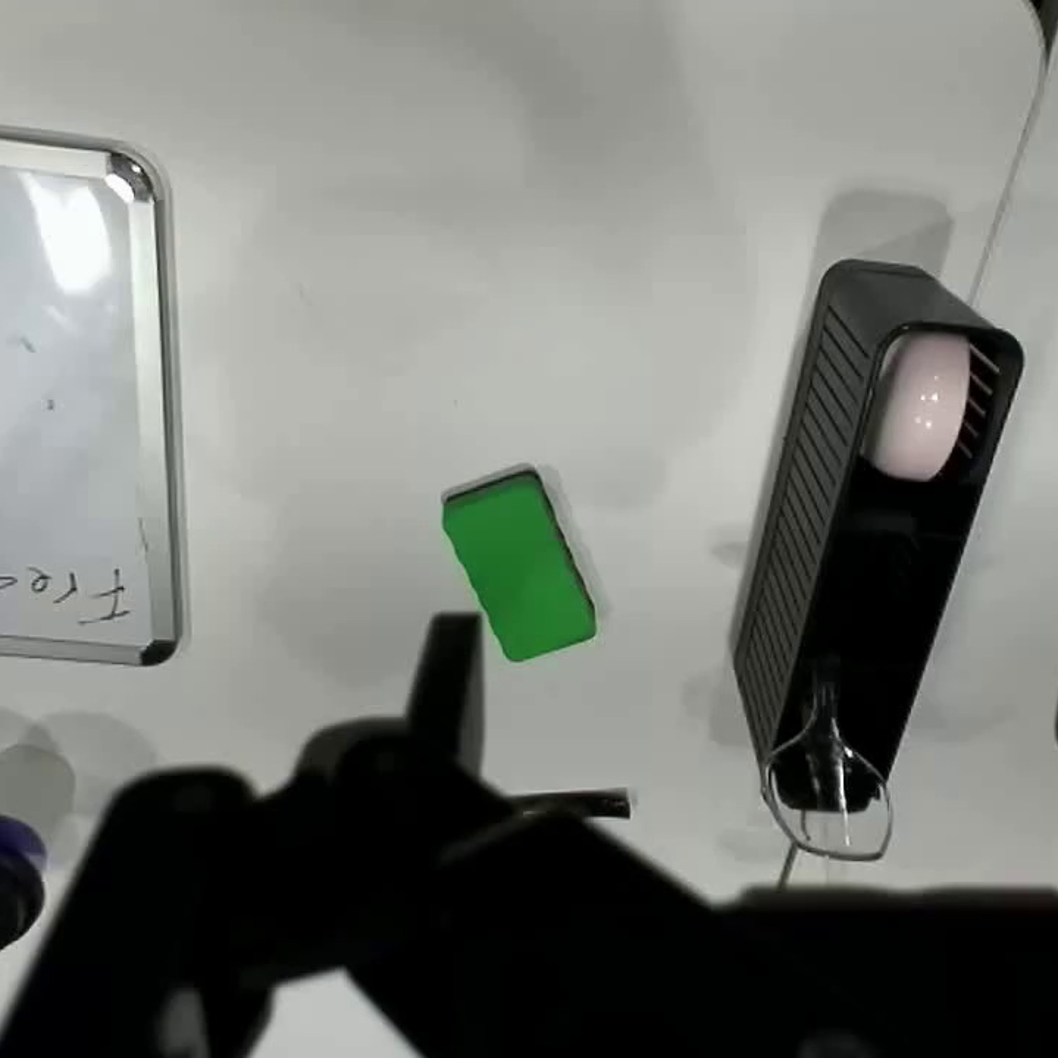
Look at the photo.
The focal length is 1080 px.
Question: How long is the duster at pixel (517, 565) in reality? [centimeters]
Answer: Roughly 10.7 centimeters.

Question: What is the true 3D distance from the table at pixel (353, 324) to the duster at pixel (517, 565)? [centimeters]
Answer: Approximately 15.2 centimeters.

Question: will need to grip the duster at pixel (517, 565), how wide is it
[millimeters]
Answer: Looks like 60 millimeters.

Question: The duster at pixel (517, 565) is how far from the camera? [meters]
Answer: About 0.582 meters from the camera.

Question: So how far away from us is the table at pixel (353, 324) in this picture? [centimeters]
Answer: Close to 53.5 centimeters.

